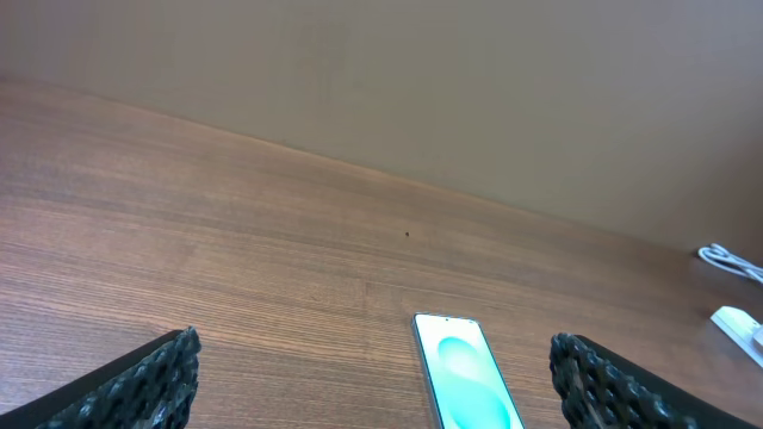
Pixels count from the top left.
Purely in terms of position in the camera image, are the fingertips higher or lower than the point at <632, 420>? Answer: higher
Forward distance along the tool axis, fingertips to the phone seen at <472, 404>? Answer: 13.1 centimetres
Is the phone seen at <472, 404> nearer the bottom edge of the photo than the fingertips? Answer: yes
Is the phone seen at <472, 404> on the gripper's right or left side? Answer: right
